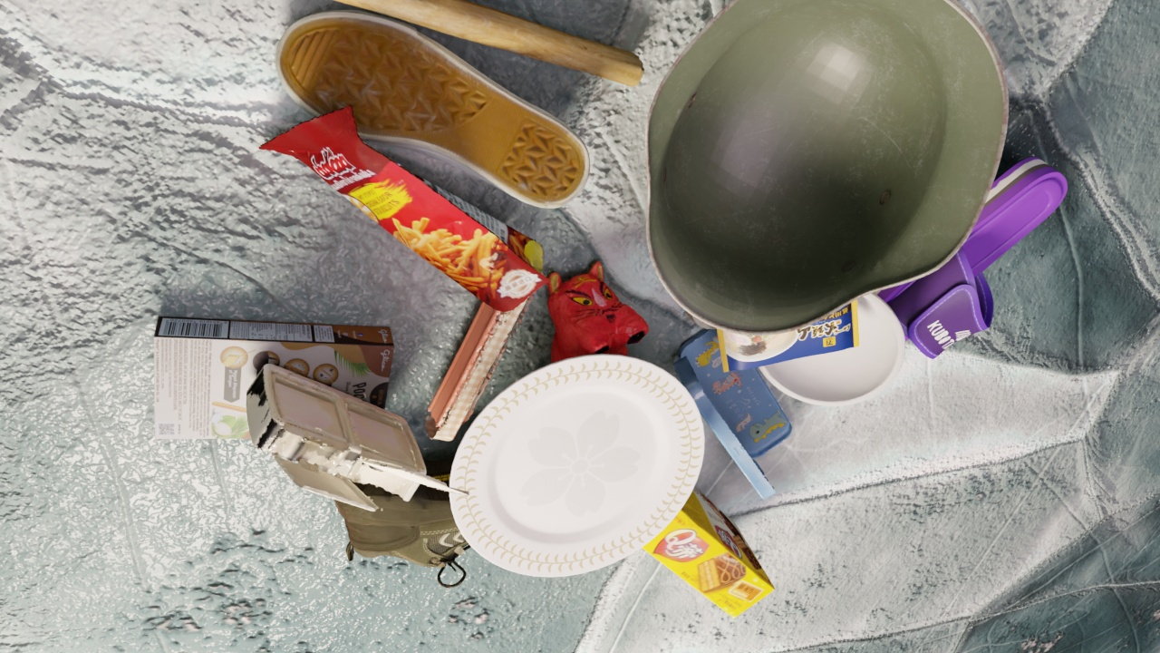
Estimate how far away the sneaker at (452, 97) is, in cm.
61.9
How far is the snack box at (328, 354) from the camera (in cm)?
71.7
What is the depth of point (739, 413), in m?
0.848
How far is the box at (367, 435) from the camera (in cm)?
65.0
